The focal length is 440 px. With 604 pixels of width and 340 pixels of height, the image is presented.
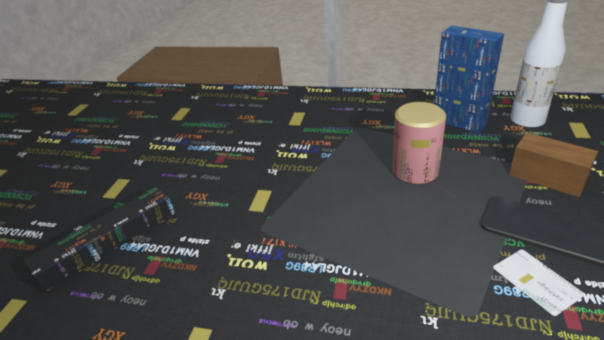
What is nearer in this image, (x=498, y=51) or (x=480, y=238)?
(x=480, y=238)

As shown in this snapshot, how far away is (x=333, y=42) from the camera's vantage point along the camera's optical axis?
7.027ft

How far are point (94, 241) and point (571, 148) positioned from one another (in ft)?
2.284

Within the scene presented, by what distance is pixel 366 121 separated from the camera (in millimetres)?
871

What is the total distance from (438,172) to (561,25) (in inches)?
12.21

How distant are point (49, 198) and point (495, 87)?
239.4 centimetres

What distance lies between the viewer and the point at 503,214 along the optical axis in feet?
2.029

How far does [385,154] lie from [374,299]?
307mm

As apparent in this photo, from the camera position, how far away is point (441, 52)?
2.529ft

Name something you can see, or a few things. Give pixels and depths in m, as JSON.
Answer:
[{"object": "block", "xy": [553, 163], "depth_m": 0.646}, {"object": "can", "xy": [418, 142], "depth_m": 0.651}, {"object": "box", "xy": [467, 75], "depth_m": 0.762}, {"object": "card", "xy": [538, 282], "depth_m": 0.532}]

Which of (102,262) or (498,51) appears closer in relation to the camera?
(102,262)

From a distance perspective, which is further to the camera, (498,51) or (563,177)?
(498,51)

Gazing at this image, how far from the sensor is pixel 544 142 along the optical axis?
26.55 inches

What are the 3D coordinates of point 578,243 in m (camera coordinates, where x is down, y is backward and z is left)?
(0.094, -0.566, -0.352)

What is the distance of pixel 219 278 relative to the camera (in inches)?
22.78

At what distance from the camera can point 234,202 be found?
702mm

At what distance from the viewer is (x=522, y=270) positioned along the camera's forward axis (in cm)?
54.8

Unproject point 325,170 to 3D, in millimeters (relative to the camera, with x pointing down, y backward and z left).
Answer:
(1, -750, -39)
